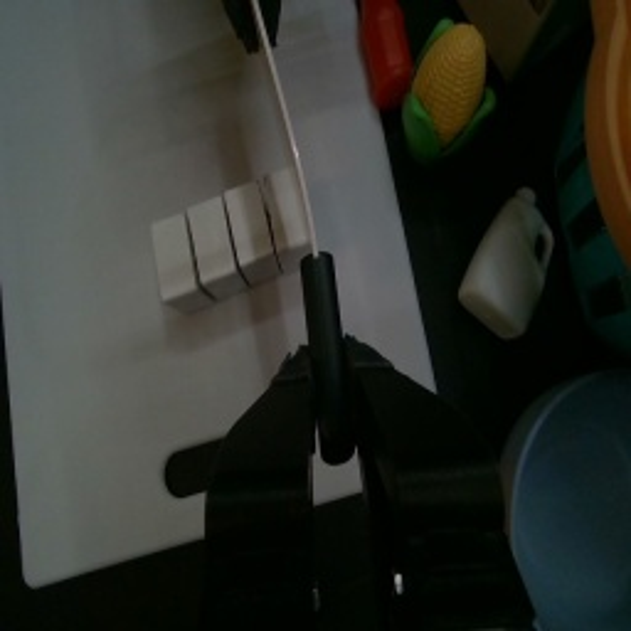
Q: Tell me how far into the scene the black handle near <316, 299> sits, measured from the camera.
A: 12.5 cm.
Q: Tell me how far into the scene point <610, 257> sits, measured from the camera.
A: 19.9 cm.
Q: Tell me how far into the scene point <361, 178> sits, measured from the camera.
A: 26.7 cm.
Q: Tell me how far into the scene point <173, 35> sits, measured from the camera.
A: 28.8 cm.
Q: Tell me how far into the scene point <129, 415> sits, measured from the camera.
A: 25.4 cm.
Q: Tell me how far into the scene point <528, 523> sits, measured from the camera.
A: 23.2 cm.
